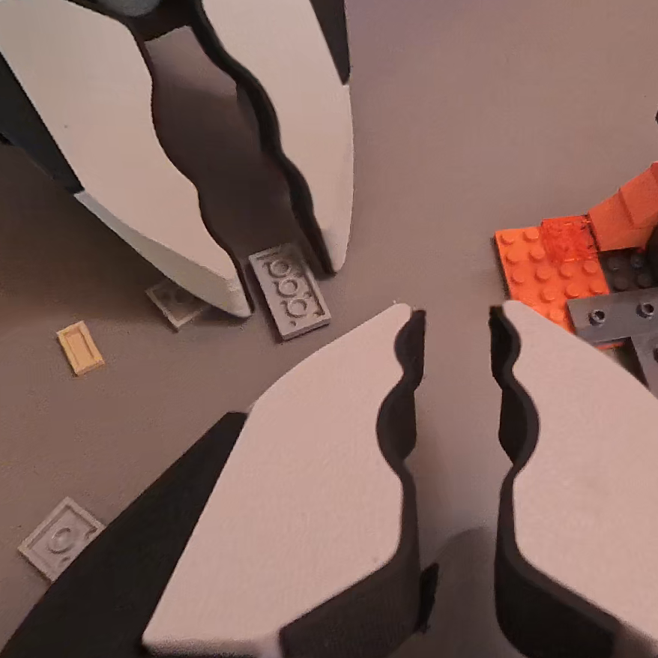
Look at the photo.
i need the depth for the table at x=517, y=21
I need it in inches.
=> The table at x=517, y=21 sits about 10.0 inches away.
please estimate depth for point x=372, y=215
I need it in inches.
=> 8.4 inches, roughly.
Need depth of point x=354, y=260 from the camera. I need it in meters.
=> Point x=354, y=260 sits about 0.205 meters away.
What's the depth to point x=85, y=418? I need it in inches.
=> About 7.5 inches.
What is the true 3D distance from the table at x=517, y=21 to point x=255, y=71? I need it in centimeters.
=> Around 14.9 centimeters, point to point.
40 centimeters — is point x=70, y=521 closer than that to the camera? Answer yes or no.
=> yes
